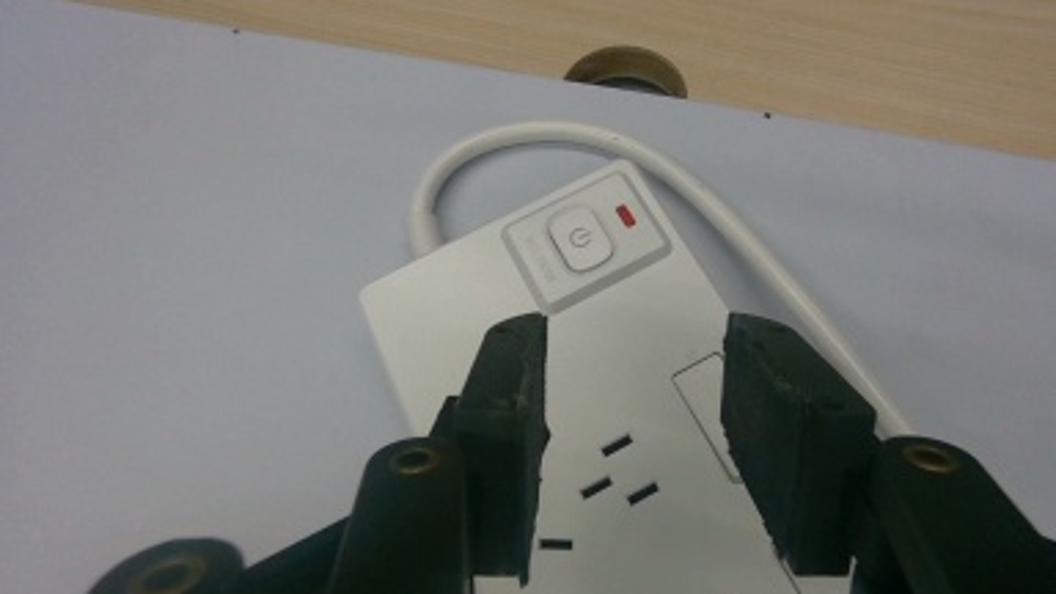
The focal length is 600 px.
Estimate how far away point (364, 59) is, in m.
0.218
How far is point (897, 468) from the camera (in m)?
0.069
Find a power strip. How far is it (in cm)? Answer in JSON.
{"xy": [444, 320], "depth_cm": 15.6}
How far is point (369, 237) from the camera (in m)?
0.194
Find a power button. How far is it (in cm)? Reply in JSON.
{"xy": [578, 243], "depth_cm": 15.8}
